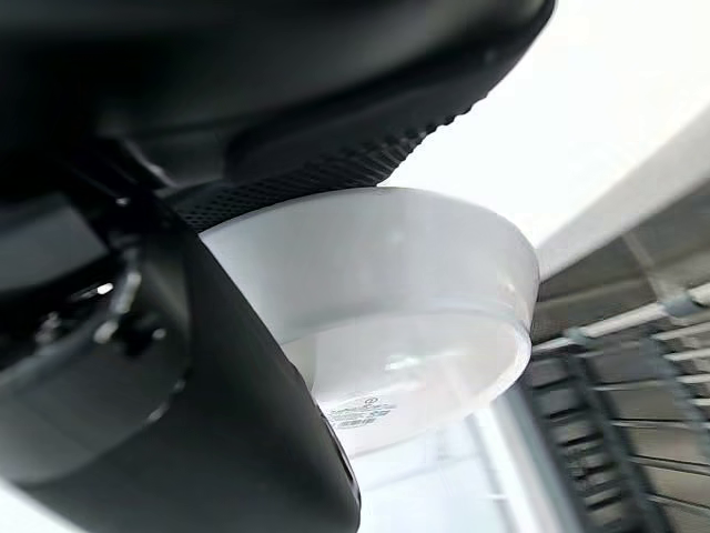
Along the viewing direction, how far away is point [404, 80]? Report lengths in centimetres. ~5.4 cm
What's the distance from my viewpoint to point [501, 229]? Report lengths in centimetres. ~10.5 cm
If I'm looking through this camera, how far away is point [70, 383]? Report lengths in centimetres. ~4.3 cm
If I'm looking through this camera, how far away is point [288, 210]? Report lengths in centimetres. ~8.4 cm
In this picture, how far from the camera is point [315, 448]? Report lengths in centimetres. ~7.0 cm
